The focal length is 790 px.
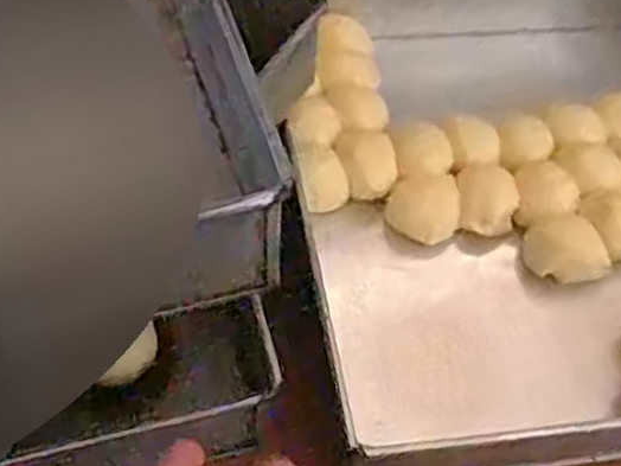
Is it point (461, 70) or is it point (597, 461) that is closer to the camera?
point (597, 461)

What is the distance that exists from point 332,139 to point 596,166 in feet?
0.636

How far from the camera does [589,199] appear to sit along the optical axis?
0.559 m

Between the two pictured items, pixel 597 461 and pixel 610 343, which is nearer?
pixel 597 461

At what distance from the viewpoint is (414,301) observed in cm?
53.3

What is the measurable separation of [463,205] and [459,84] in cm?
11.4

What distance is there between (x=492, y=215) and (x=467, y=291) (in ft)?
0.189

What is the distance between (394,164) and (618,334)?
190 mm

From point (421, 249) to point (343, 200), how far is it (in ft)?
0.210

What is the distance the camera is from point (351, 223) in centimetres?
55.3

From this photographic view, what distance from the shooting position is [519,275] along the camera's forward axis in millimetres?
542

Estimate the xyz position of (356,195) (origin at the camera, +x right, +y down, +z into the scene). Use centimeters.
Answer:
(3.2, -2.7, 56.1)

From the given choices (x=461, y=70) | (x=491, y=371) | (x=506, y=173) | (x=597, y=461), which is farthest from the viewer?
(x=461, y=70)

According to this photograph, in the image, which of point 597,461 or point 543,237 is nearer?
point 597,461

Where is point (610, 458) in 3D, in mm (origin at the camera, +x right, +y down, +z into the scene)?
(171, 128, 451)

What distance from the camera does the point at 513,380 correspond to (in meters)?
0.514

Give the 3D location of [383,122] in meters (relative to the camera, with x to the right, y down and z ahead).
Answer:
(0.055, -0.082, 0.594)

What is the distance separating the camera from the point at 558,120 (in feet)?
1.977

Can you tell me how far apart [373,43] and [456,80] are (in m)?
0.080

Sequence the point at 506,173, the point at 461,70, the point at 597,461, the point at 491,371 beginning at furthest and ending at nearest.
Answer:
1. the point at 461,70
2. the point at 506,173
3. the point at 491,371
4. the point at 597,461

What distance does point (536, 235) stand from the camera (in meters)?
0.549

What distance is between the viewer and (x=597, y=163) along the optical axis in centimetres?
58.3

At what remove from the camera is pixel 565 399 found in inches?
20.04
